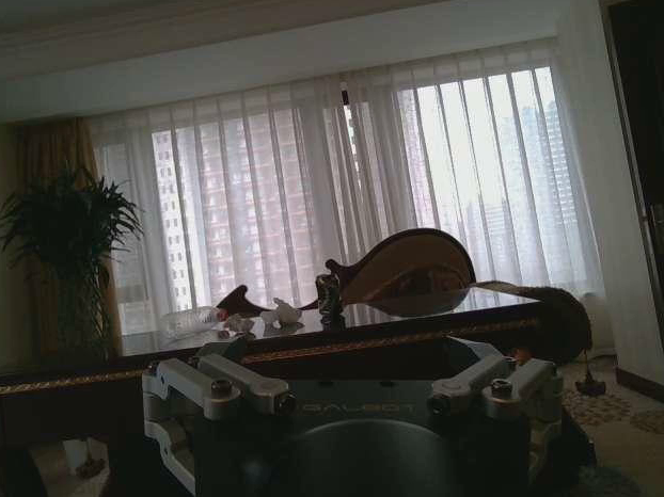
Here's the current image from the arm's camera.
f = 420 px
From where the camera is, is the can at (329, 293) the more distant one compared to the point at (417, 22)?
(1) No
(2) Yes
(1)

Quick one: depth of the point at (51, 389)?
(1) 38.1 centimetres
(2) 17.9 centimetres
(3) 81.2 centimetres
(3)

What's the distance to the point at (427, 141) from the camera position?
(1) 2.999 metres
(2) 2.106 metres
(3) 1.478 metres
(1)

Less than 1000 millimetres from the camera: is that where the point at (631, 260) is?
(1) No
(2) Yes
(1)

